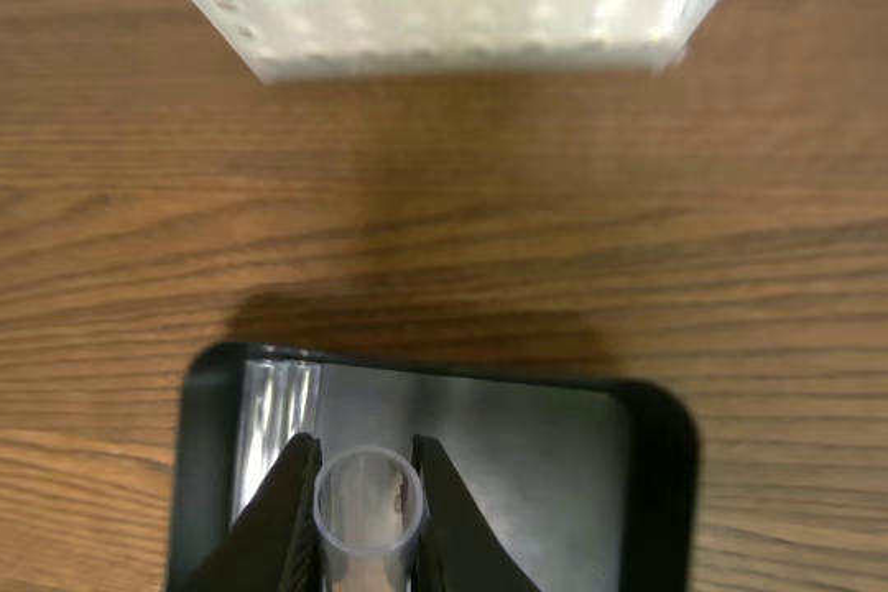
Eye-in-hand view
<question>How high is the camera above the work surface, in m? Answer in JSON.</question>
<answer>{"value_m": 0.235}</answer>
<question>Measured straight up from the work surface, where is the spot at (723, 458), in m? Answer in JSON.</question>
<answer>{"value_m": 0.000}</answer>
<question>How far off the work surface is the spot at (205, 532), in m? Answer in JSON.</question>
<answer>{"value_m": 0.028}</answer>
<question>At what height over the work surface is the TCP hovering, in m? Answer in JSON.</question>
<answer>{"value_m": 0.137}</answer>
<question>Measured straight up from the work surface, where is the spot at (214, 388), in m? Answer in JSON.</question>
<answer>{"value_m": 0.029}</answer>
